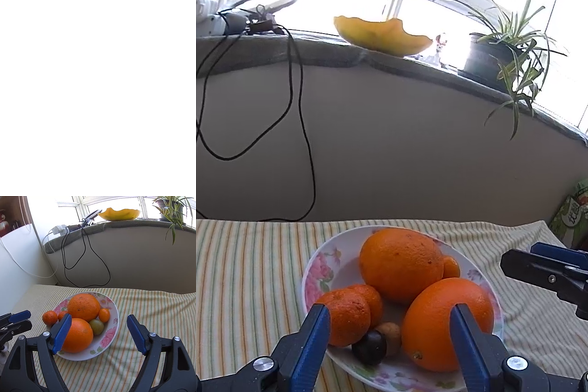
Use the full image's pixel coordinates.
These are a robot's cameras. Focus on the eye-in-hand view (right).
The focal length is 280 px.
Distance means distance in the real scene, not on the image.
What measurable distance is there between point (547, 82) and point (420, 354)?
5.743ft

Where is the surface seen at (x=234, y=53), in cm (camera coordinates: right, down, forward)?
(-22.4, -21.7, 32.4)

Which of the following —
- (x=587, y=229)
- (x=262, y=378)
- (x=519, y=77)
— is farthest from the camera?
(x=587, y=229)

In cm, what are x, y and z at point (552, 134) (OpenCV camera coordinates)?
(39.6, -16.8, 61.1)

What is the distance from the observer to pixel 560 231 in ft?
2.563

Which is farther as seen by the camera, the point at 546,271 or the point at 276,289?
the point at 276,289

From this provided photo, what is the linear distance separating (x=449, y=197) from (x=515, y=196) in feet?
0.688

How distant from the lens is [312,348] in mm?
82

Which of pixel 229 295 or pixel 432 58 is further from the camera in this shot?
pixel 432 58

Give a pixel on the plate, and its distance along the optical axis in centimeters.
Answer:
(311, 272), 21.1 centimeters

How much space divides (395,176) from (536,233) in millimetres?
280

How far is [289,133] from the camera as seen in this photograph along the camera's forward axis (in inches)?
16.87

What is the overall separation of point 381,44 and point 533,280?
41.0 cm

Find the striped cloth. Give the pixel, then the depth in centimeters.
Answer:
(213, 280), 20.3 centimeters

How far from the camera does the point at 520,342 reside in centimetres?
23.3

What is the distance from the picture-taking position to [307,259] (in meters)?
0.261

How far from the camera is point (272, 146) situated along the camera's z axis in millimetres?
428

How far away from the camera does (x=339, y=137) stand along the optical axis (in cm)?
46.4

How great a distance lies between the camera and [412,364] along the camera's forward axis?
17.8 centimetres
